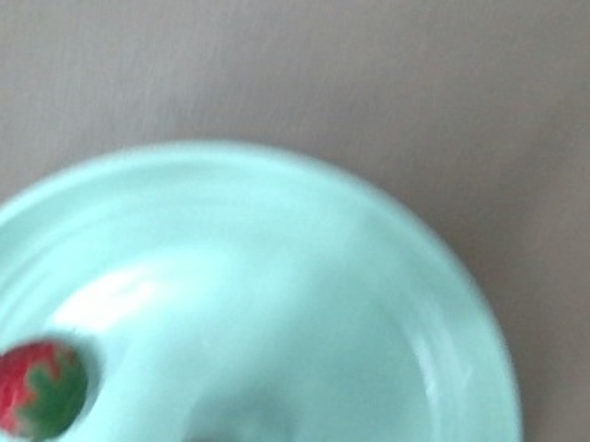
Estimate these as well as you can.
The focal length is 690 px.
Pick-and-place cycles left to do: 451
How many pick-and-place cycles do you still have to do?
I have 451 pick-and-place cycles left to do.
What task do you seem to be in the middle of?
It may be picking up or placing the red and green strawberry-like item on the plate, though a single view doesn't make that certain.
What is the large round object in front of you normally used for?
It looks like a plate, which is normally used for holding or serving food.
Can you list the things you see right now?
I see a mint-green plate on a greyish-brown surface, a red and green strawberry-like item on the plate, and a small part of something dark at the bottom edge.
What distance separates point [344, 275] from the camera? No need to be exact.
22 centimetres
